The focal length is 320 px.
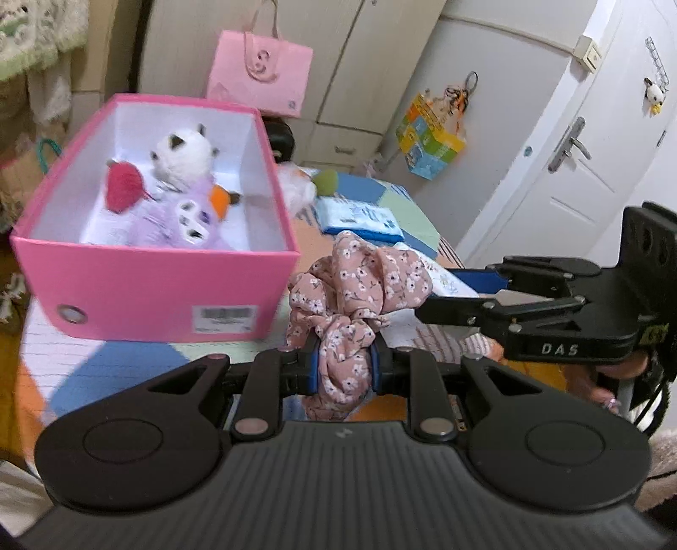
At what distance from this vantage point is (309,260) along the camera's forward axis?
1.211 feet

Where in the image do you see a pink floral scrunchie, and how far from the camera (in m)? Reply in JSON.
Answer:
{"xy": [356, 296], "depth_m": 0.138}

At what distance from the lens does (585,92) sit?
2.081ft

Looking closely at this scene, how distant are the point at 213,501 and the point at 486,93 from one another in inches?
44.26

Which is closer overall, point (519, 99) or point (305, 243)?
point (305, 243)

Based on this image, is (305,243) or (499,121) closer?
(305,243)

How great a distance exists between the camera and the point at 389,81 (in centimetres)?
114.1

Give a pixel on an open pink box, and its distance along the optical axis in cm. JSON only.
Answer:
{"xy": [161, 292], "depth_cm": 18.4}

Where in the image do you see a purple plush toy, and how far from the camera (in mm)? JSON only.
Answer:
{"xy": [178, 216], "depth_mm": 273}

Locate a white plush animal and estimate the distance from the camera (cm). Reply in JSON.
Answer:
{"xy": [183, 152], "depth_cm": 33.0}

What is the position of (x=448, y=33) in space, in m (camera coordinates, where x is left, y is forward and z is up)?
(-0.431, 0.979, 0.920)

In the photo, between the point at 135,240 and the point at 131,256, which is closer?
the point at 131,256

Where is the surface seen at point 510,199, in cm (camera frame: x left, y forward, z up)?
(-53.9, 89.8, 19.7)

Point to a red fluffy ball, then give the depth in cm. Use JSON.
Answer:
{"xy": [124, 186], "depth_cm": 28.3}

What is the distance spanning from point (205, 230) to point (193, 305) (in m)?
0.108

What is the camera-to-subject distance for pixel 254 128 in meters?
0.373

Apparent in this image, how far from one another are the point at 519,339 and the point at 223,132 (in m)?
0.407

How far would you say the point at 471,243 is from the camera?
100.7cm

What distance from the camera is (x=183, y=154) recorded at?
1.082 feet

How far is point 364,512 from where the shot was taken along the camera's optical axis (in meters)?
0.037

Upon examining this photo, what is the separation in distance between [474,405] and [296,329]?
0.092m

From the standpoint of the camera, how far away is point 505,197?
0.888 meters
